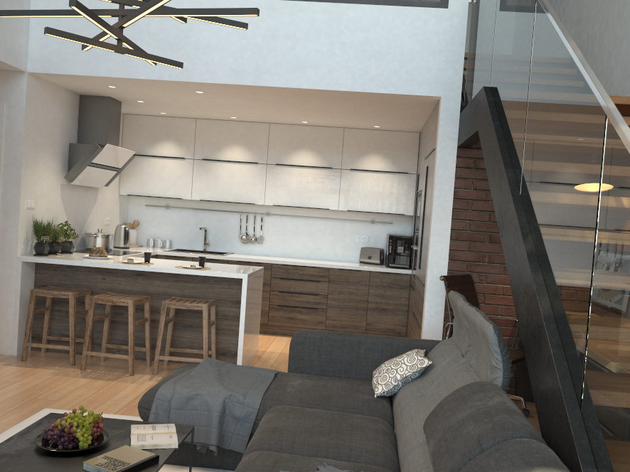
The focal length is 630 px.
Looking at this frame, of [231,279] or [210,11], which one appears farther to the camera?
[231,279]

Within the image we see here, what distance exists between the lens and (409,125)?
6687 mm

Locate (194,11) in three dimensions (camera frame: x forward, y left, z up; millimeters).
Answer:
(2533, 480, 897)

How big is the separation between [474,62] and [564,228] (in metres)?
2.83

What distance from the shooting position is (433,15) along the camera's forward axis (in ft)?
16.6

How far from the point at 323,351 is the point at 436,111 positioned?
8.34 ft

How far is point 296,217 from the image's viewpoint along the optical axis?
7599mm

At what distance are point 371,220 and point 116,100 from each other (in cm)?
313

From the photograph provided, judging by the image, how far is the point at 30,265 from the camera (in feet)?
18.2

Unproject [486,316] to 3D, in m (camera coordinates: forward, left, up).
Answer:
(2.73, -0.74, -0.35)

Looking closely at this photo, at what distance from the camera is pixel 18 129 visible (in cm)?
537

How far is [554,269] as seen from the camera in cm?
234

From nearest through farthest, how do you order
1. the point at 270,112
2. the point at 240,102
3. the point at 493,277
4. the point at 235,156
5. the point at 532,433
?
the point at 532,433 < the point at 493,277 < the point at 240,102 < the point at 270,112 < the point at 235,156

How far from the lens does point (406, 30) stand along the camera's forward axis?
5069 mm

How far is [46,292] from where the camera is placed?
5.23 meters

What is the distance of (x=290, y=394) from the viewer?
3.36m

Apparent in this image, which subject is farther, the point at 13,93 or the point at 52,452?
the point at 13,93

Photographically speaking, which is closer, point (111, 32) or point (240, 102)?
point (111, 32)

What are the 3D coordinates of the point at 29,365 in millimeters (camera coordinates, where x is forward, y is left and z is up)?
(5133, 2304, -1048)

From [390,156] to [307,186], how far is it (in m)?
1.01

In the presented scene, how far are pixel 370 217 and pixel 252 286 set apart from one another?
2.44m

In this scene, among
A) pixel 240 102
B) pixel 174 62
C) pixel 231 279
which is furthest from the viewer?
pixel 240 102

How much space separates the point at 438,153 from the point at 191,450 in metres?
3.12
